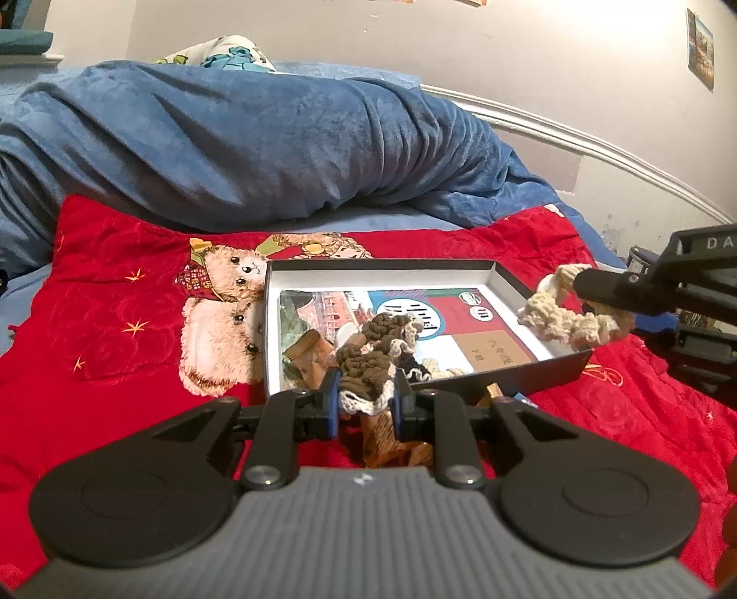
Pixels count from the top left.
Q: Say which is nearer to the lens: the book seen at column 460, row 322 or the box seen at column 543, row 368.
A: That's the box.
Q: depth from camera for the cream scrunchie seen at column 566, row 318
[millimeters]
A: It's roughly 151 mm from the lens.
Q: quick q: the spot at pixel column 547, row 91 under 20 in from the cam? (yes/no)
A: No
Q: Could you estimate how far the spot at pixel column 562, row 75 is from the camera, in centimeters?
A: About 96.9 cm from the camera.
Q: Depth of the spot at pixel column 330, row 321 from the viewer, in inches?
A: Close to 14.3 in.
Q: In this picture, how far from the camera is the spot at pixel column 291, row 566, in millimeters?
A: It's roughly 38 mm from the lens.
